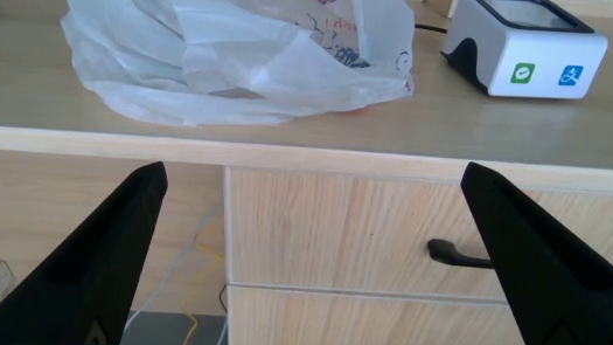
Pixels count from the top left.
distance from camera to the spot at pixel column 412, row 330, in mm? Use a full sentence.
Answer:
The camera sees the spot at pixel column 412, row 330 at a depth of 381mm.
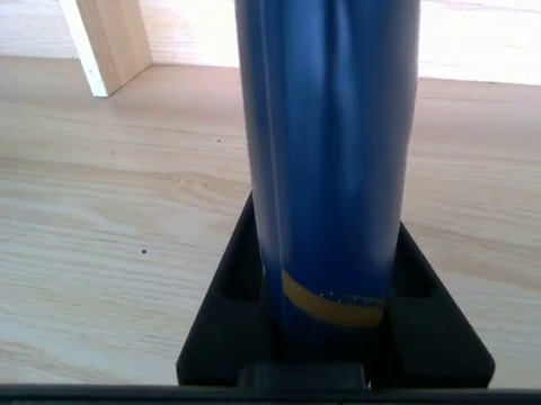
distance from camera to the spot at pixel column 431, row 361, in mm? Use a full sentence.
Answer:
The camera sees the spot at pixel column 431, row 361 at a depth of 65mm.
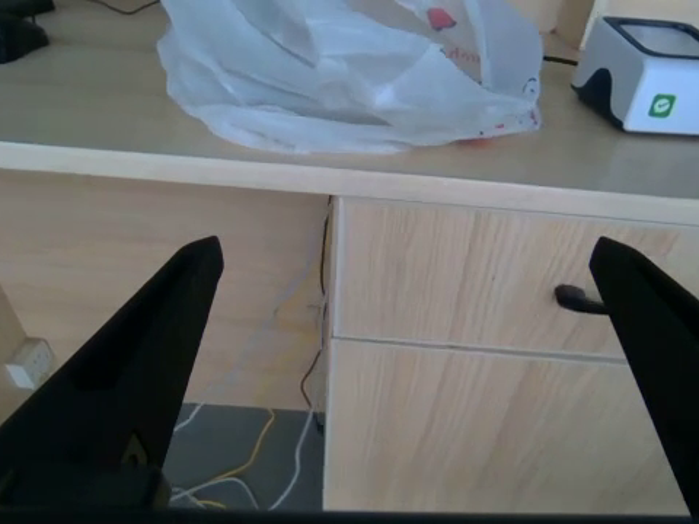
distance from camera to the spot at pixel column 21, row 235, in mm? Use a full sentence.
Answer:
The camera sees the spot at pixel column 21, row 235 at a depth of 932mm.
